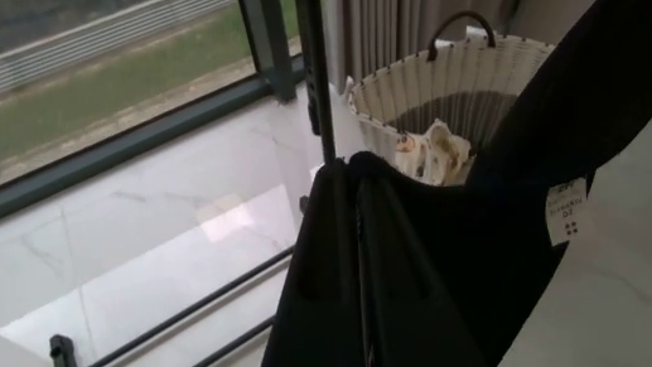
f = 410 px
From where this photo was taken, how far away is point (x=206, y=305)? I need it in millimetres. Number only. 1071
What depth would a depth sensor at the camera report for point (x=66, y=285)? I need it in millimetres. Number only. 1147
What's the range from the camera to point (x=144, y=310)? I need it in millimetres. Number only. 1077
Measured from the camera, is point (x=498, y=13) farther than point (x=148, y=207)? Yes
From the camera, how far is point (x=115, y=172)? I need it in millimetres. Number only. 1418
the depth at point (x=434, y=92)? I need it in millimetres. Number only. 1001
